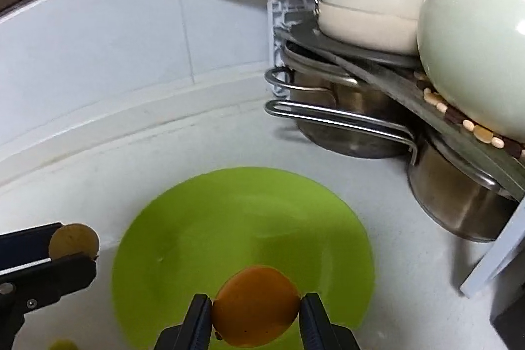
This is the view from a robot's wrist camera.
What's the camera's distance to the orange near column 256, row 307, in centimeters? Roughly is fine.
Close to 11 cm.
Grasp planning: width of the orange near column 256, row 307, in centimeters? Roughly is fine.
About 4 cm, judging by the image.
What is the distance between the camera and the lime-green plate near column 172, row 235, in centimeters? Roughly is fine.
Around 28 cm.
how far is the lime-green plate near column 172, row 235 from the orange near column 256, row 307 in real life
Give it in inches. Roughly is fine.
~7 in
